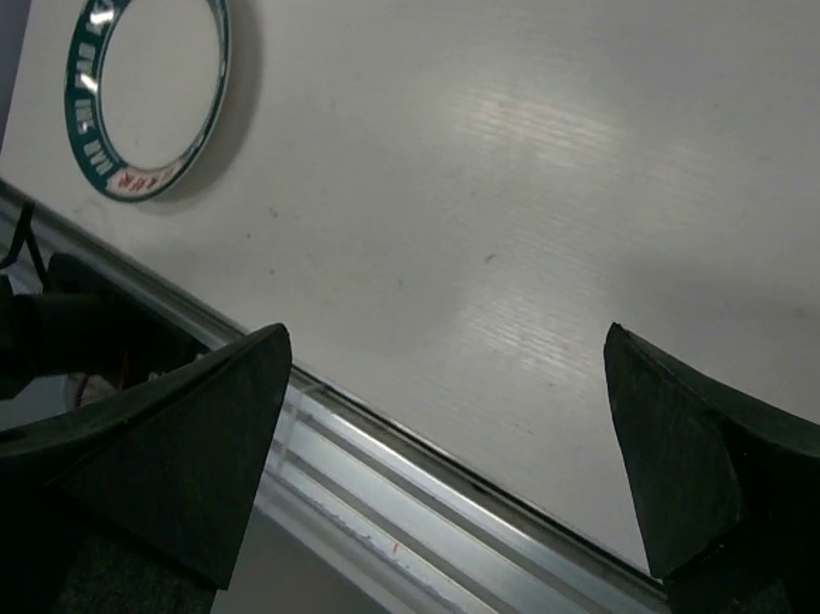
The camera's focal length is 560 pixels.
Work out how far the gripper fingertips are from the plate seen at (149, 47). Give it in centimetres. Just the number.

42.9

